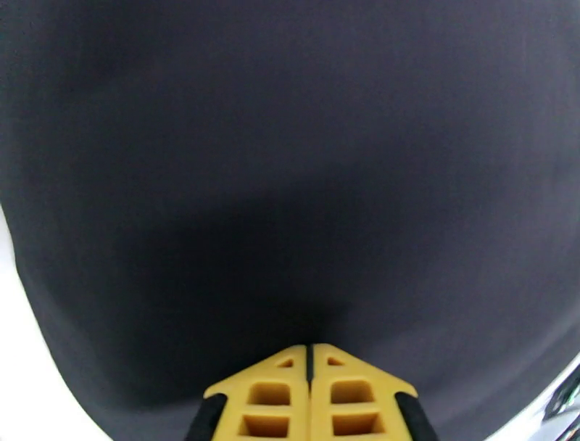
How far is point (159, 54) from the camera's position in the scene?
0.063 metres

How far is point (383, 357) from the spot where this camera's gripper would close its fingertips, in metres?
0.029

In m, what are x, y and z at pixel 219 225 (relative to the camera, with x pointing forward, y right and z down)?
(0.077, -0.021, 0.003)

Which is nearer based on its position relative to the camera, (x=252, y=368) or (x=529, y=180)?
(x=252, y=368)

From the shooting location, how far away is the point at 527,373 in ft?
0.453

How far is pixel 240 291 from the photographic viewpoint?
8.1 centimetres

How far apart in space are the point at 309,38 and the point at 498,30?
77 mm

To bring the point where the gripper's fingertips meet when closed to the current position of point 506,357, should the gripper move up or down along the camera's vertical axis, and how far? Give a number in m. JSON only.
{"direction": "down", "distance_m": 0.030}

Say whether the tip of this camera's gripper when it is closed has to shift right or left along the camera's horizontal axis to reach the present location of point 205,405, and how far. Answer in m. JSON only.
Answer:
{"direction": "left", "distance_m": 0.024}

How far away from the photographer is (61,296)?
0.234 feet

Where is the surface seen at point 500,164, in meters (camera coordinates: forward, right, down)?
(0.090, 0.071, -0.018)

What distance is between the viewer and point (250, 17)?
6.5 centimetres

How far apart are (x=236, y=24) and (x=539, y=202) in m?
0.130

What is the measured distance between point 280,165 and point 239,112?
17 mm

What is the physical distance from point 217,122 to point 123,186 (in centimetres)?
3.1

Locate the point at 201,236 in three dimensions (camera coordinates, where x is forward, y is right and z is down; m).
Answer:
(0.076, -0.026, 0.006)

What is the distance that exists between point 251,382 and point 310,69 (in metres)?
0.081

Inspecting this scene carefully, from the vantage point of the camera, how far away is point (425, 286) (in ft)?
0.310

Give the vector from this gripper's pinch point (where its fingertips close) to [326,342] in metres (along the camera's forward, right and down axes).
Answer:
(0.002, 0.006, -0.007)

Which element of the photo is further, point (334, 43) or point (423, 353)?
point (423, 353)

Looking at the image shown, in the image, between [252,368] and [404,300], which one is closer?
[252,368]

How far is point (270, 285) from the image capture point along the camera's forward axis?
3.26 inches

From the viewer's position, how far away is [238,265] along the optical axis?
0.080 meters

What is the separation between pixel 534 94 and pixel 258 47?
10.8cm

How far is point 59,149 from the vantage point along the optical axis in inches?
2.47
